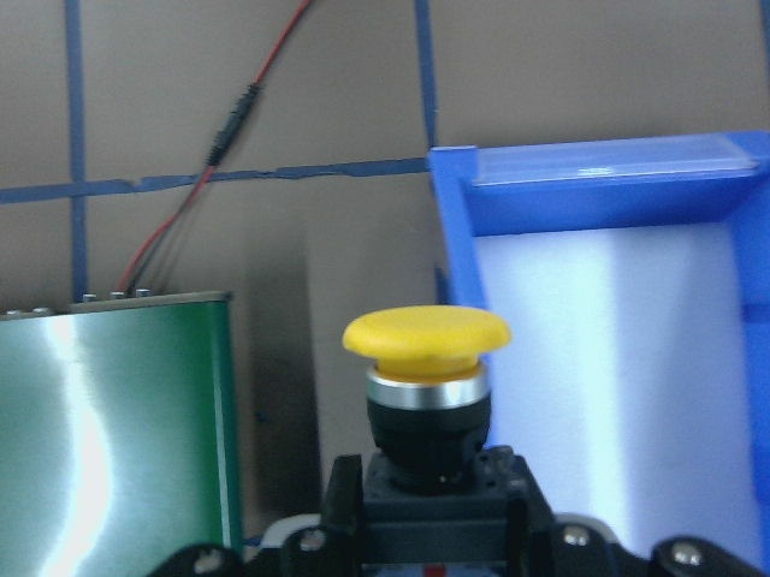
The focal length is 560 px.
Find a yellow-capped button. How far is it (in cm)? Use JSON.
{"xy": [434, 343], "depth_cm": 13.2}
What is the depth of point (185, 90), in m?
0.376
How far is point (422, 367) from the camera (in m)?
0.133
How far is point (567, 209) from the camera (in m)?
0.325
